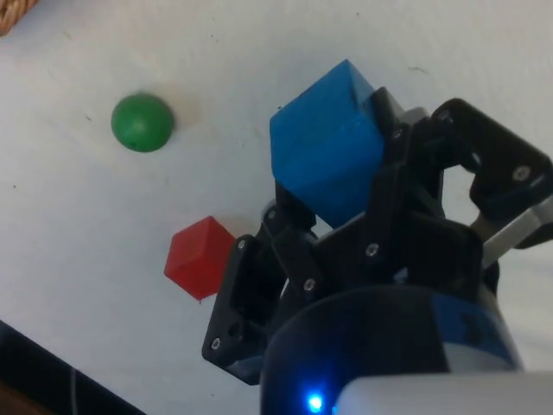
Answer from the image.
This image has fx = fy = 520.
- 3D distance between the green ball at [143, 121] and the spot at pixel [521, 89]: 28.0 centimetres.
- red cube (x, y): [200, 256]
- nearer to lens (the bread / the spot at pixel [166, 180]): No bread in this image.
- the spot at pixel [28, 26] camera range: 37.1 centimetres.
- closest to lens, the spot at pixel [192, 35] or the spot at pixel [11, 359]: The spot at pixel [192, 35].
